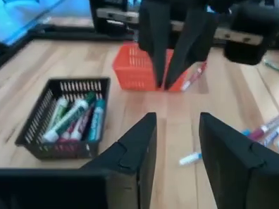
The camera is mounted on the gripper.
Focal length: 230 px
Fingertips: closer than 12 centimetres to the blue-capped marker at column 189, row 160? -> No
